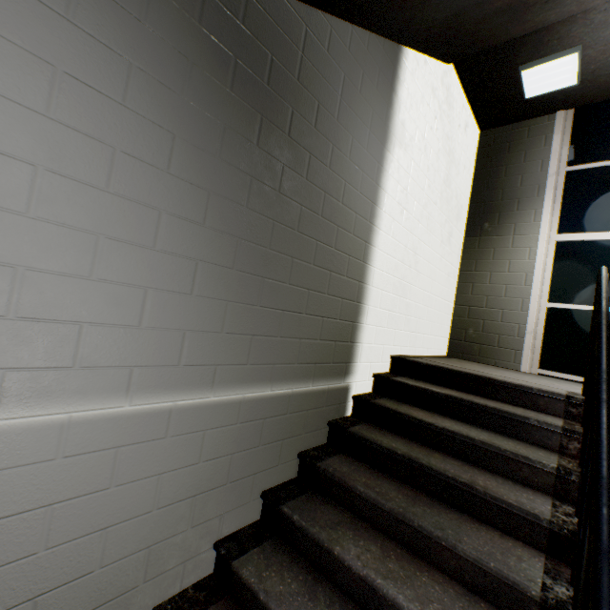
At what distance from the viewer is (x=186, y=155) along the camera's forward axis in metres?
1.34

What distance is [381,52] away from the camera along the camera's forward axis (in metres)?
2.40

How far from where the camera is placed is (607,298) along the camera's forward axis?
1787mm

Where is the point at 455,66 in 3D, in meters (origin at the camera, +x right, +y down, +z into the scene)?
(1.73, -2.74, 3.51)

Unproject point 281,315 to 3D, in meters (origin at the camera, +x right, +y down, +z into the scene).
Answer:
(-0.14, 0.06, 1.88)

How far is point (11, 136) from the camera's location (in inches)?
37.0

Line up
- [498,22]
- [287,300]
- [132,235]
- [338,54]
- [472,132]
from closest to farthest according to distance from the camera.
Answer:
[132,235] → [287,300] → [338,54] → [498,22] → [472,132]

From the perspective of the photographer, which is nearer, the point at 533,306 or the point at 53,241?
the point at 53,241

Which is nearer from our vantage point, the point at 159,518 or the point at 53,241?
the point at 53,241

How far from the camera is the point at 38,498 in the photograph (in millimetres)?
1078

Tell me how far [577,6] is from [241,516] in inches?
182

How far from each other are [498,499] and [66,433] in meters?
2.03

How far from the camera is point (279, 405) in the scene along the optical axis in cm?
194

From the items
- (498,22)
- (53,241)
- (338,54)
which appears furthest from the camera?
(498,22)

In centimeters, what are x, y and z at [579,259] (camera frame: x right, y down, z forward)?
(336, -56, 374)

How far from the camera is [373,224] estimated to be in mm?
2564

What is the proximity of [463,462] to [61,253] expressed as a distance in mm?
2407

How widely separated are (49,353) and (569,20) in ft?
15.5

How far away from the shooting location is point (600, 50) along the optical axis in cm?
305

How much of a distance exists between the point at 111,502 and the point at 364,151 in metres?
2.61

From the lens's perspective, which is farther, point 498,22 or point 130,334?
point 498,22

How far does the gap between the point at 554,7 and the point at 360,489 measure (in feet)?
12.9

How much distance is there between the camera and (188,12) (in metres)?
1.29
